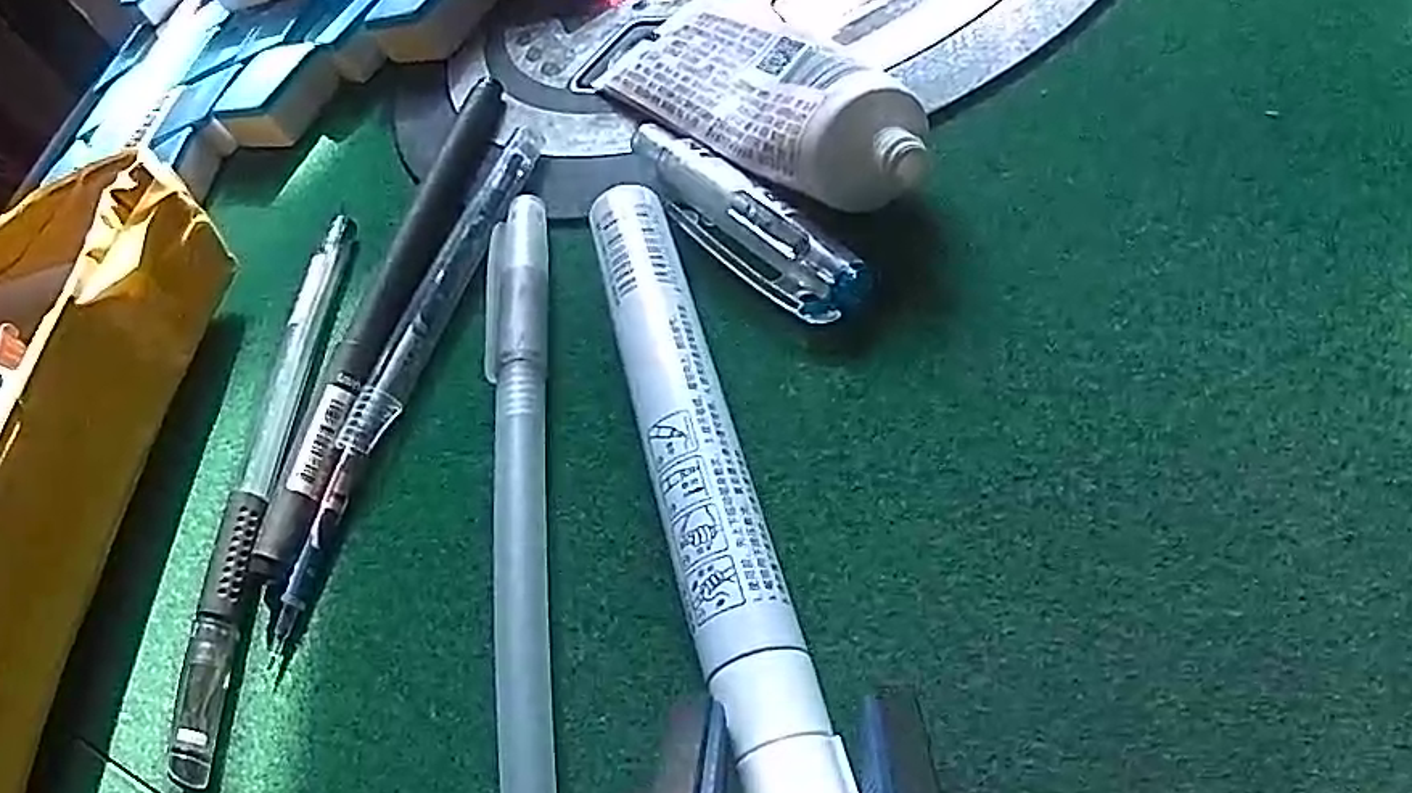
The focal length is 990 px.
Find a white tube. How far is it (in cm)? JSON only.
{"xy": [793, 771], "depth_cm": 12.0}
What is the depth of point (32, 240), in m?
0.267
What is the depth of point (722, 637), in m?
0.132
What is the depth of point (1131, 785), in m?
0.116
